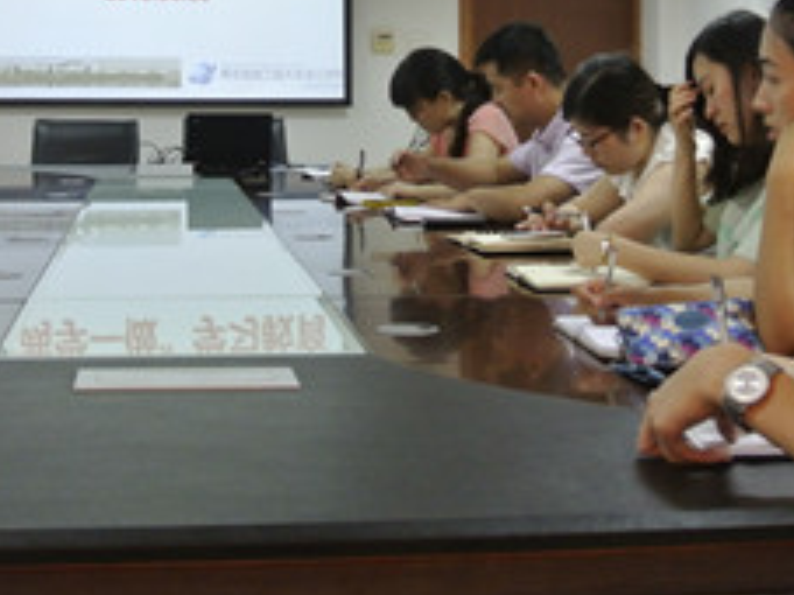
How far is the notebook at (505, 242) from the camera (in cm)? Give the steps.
Edge pixels: (456, 244), (571, 244)
True span ≈ 24.0 cm
Span in the image = 571 − 456 = 115 px
Focal length ≈ 1680 px
Distance from the camera = focal length × true span ÷ span in the image = 1680 × 24.0 ÷ 115 = 350.6 cm
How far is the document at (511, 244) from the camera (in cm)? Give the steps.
Edge pixels: (456, 244), (571, 244)
True span ≈ 24.0 cm
Span in the image = 571 − 456 = 115 px
Distance from the camera = focal length × true span ÷ span in the image = 1680 × 24.0 ÷ 115 = 350.6 cm
